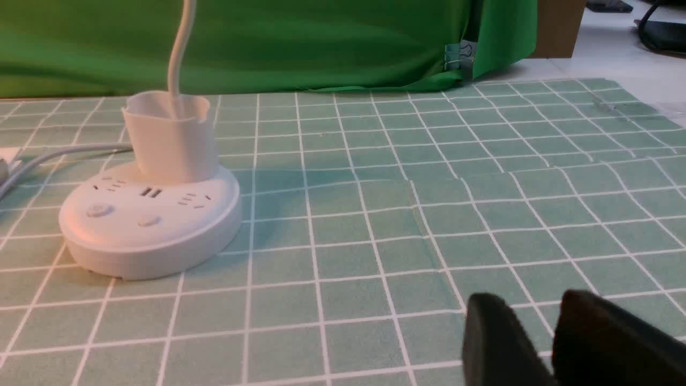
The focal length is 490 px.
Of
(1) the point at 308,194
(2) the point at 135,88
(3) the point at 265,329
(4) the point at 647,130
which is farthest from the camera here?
(2) the point at 135,88

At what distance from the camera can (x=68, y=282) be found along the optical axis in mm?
345

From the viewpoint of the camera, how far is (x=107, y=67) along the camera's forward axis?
0.580 m

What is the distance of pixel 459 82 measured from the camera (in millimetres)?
613

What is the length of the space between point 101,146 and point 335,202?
259 mm

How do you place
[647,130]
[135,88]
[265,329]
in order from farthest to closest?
[135,88] > [647,130] > [265,329]

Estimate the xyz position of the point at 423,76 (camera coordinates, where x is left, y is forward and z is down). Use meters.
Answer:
(-0.088, 0.609, -0.157)

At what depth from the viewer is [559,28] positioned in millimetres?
658

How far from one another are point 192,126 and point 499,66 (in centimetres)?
42.0

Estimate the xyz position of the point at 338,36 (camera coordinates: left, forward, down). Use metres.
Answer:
(0.018, 0.586, -0.199)

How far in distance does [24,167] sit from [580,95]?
23.61 inches

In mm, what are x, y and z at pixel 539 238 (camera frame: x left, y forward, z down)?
(-142, 371, 28)

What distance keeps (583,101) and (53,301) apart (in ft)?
1.827

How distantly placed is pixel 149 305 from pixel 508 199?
0.291m

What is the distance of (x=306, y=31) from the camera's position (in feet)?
1.907

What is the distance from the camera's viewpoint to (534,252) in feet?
1.176

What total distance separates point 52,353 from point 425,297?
0.770 ft

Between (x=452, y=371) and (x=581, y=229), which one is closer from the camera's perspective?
(x=452, y=371)

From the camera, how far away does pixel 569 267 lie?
0.346 meters

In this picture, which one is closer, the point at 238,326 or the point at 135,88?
the point at 238,326

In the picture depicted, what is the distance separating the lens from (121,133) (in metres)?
0.526

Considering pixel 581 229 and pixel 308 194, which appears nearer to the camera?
pixel 581 229

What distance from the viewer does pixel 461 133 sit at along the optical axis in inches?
20.10
